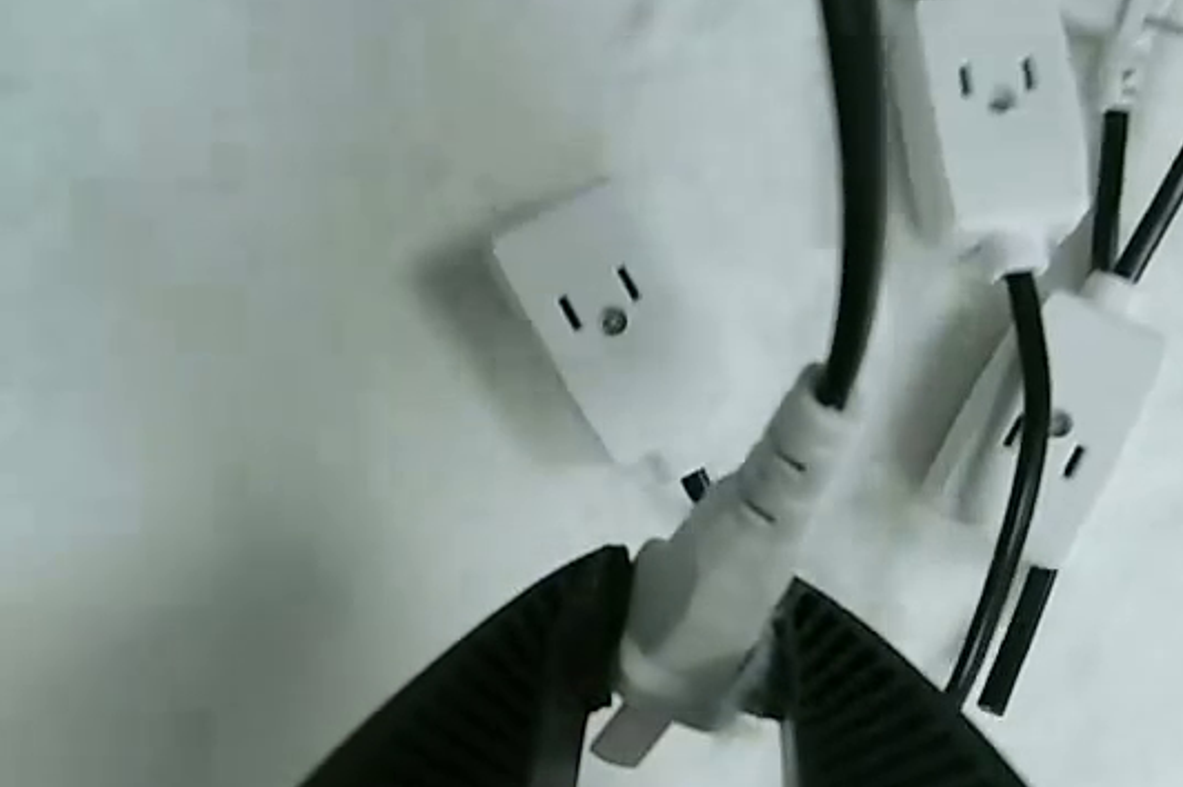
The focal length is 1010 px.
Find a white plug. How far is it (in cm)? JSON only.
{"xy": [988, 96], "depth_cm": 18.9}
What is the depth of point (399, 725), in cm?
9.9
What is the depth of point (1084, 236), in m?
0.209
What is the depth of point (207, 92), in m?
0.199
